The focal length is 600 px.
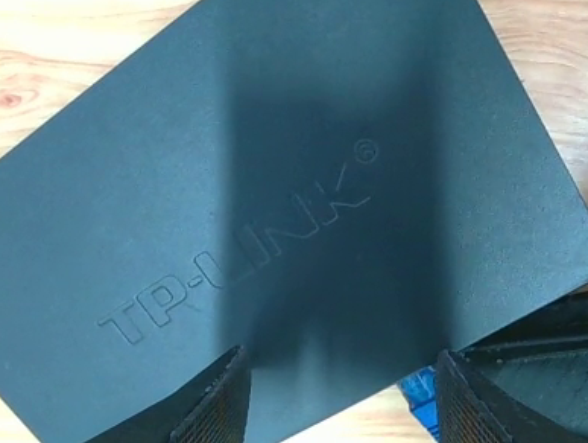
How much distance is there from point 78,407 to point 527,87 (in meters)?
0.145

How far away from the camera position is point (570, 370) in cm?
13.1

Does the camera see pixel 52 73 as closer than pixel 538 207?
No

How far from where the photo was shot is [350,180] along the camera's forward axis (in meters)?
0.134

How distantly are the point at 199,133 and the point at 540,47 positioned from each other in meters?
0.084

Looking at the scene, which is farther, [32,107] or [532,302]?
[32,107]

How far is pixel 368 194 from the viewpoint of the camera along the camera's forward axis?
0.134 meters

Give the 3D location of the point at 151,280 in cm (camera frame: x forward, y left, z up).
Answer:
(14.8, 3.5, -1.5)

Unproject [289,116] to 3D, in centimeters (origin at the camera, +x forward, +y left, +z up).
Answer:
(13.3, 0.1, 2.3)

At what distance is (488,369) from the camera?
143mm

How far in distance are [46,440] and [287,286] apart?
8.7cm

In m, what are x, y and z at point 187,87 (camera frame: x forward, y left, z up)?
(0.135, 0.023, 0.029)

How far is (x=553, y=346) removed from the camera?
13.1 centimetres

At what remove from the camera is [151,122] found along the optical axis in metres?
0.138

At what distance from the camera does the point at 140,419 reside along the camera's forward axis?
97 millimetres

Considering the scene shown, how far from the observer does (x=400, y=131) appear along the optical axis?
0.130 metres

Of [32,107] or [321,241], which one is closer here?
[321,241]

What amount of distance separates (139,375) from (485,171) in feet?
0.331

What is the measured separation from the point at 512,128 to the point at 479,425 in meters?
0.064

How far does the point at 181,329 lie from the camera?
15.0cm

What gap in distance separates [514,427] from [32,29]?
0.151 meters
